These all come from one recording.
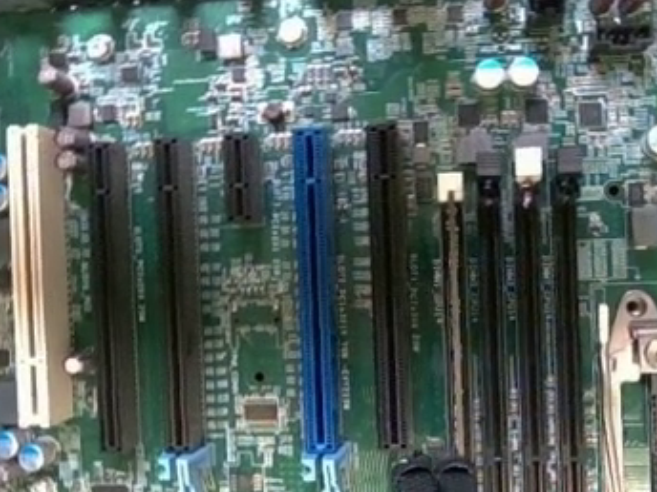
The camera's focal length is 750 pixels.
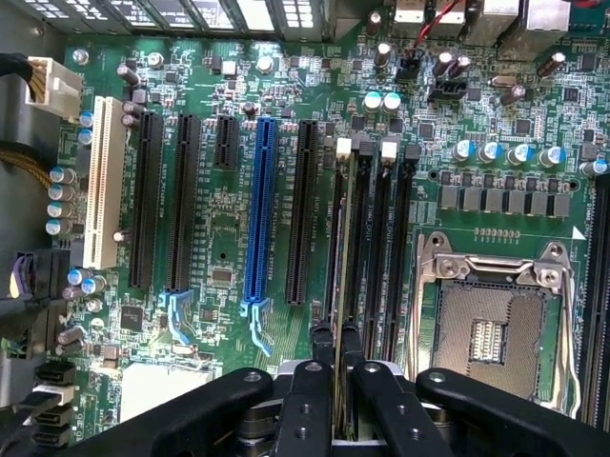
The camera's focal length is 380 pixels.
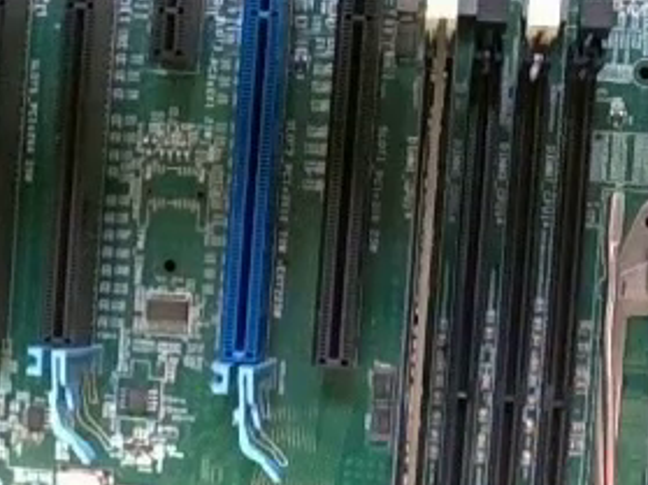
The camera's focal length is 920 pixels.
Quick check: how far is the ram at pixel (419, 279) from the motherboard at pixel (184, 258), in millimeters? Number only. 54
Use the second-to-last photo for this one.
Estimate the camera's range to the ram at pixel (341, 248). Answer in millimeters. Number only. 189
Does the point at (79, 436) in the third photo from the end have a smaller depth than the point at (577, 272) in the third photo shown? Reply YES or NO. NO
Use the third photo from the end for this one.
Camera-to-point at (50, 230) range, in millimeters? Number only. 224
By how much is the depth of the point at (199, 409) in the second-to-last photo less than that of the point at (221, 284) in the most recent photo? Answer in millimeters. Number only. 123
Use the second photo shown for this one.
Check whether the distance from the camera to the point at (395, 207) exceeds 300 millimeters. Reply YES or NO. NO
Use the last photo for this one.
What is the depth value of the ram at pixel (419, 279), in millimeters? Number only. 203
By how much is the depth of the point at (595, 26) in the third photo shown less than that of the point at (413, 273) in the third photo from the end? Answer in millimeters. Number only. 29
